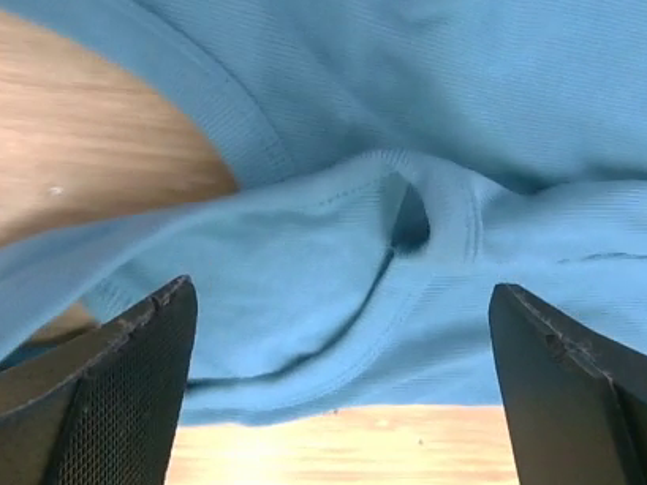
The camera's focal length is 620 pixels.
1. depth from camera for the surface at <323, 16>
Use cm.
20.1 cm
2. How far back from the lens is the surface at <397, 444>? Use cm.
28.0 cm
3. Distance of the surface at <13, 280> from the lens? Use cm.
20.2 cm
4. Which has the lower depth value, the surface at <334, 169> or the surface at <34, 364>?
The surface at <34, 364>
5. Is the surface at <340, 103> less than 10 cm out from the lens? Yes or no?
No
